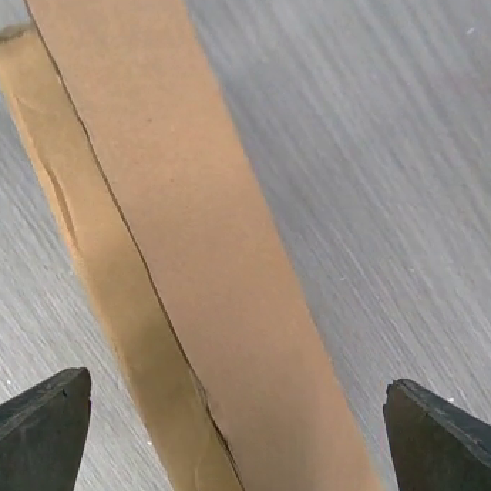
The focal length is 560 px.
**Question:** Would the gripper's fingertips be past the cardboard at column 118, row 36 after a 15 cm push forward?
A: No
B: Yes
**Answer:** B: Yes

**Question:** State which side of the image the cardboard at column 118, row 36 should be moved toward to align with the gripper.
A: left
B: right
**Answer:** B: right

